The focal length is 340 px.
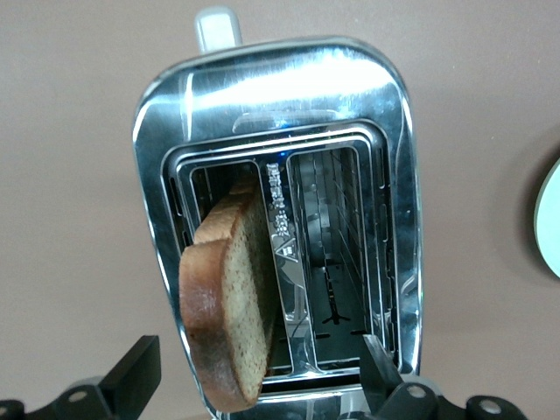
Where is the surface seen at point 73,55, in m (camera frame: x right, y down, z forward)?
(-0.207, -0.156, 0.332)

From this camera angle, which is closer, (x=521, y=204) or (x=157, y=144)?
(x=157, y=144)

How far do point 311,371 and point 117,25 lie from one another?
35.0 centimetres

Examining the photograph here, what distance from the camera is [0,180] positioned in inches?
14.62

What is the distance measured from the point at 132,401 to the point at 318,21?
33.1 centimetres

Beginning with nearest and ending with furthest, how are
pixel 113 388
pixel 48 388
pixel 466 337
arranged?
pixel 113 388 < pixel 466 337 < pixel 48 388

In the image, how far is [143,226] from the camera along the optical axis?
383 mm

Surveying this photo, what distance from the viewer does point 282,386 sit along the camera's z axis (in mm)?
217

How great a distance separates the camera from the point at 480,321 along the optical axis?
41.0 cm

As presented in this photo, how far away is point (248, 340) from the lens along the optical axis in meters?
0.180

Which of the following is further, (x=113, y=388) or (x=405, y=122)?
(x=405, y=122)

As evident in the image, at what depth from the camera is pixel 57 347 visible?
17.14 inches

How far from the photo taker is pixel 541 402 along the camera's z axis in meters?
0.443

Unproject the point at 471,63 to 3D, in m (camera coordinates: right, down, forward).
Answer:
(0.183, -0.146, 0.326)

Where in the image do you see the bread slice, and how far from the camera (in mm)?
[230,311], 159 mm

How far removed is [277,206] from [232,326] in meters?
0.065

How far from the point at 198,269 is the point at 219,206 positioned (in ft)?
0.188

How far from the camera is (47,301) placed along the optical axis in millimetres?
415
